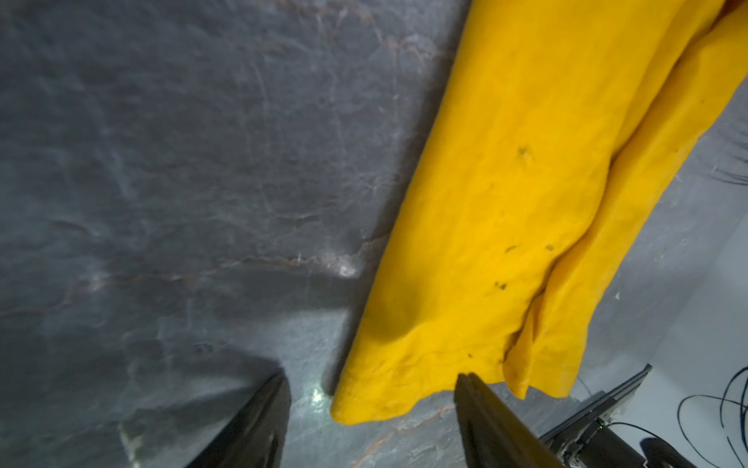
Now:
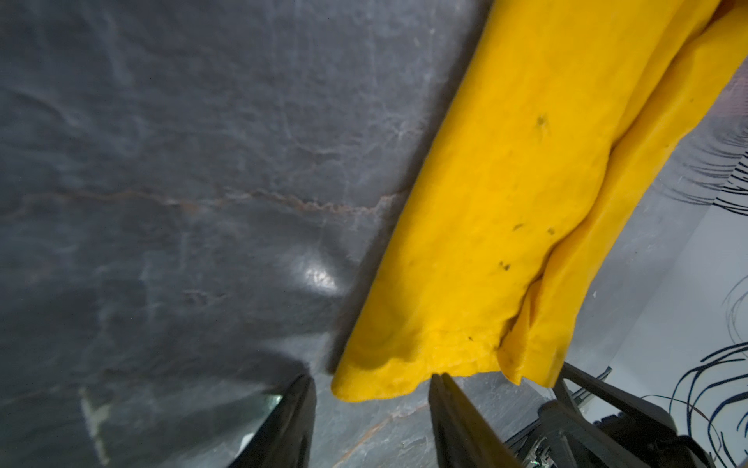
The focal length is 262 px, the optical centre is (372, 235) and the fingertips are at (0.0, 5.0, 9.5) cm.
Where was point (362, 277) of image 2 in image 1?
[351, 313]
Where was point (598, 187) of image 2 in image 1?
[599, 200]
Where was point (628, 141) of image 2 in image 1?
[630, 151]
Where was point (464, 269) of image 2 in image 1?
[452, 295]
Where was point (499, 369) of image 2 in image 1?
[505, 382]
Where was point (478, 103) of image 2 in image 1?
[447, 151]
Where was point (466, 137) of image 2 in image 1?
[438, 182]
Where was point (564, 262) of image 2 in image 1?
[566, 276]
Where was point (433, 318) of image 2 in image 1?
[426, 341]
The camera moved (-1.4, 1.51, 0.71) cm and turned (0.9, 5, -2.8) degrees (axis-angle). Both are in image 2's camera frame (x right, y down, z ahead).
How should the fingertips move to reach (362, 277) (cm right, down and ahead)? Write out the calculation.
Match in image 1: (351, 313)
Lens distortion: small
Corrected for the turn = (351, 313) rotated by (-0.9, -5, 2.8) degrees = (324, 317)
Shift in y = 317 - 277 = 40 px
Pixels from centre = 317 - 235 = 82 px
Depth = (focal length * move down - pixels from centre * move ahead) / shift = (262 * 1.51 - 82 * 0.71) / 40 = (395.62 - 58.22) / 40 = 337.4 / 40 = 8.4 cm
Right of the camera = (x - centre x) * depth / focal length = (362 - 372) * 8.4 / 262 = -0.3 cm
Down from the camera = (y - centre y) * depth / focal length = (277 - 235) * 8.4 / 262 = 1.3 cm
From the fingertips = (right, down, depth) - fingertips = (-0.3, 1.3, 8.4) - (0.0, 5.0, 9.5) = (-0.3, -3.7, -1.1) cm
Between the fingers? no
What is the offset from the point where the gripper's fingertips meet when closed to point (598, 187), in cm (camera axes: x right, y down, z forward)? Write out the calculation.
Match in image 1: (599, 200)
Lens distortion: small
Corrected for the turn = (599, 200) rotated by (-0.9, -5, 2.8) degrees = (563, 216)
Shift in x = 563 - 598 = -35 px
Pixels from centre = 563 - 372 = 191 px
Depth = (focal length * move right - pixels from centre * move ahead) / shift = (262 * (-1.4) - 191 * 0.71) / (-35) = (-366.8 - 135.61) / (-35) = -502.41 / (-35) = 14.4 cm
Right of the camera ~ 12.5 cm
Down from the camera ~ -2.5 cm
From the fingertips = (right, down, depth) - fingertips = (12.5, -2.5, 14.4) - (0.0, 5.0, 9.5) = (12.5, -7.5, 4.9) cm
Between the fingers? no
